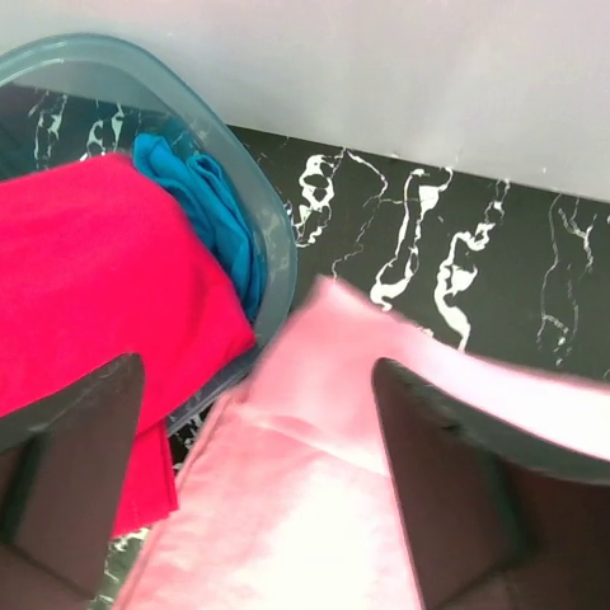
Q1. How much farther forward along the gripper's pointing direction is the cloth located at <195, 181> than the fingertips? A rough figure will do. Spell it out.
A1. fifteen centimetres

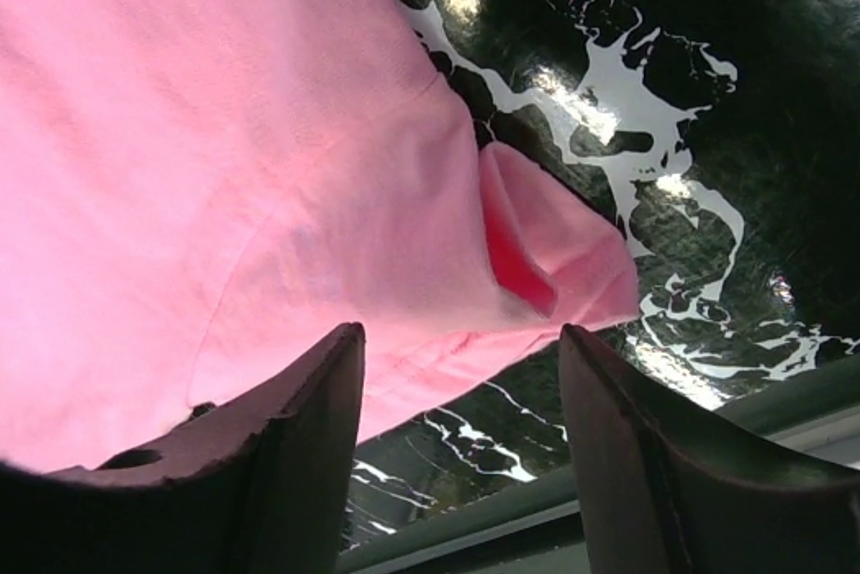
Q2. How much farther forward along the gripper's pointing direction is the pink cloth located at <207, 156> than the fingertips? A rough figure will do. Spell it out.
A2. five centimetres

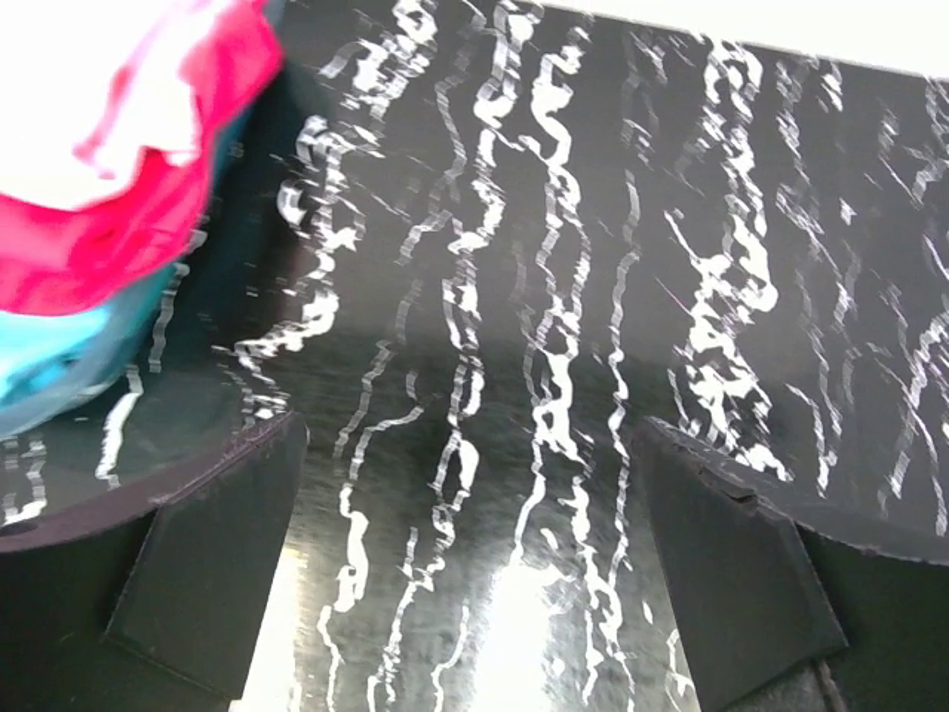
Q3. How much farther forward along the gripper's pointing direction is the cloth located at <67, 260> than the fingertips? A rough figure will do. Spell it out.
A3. ten centimetres

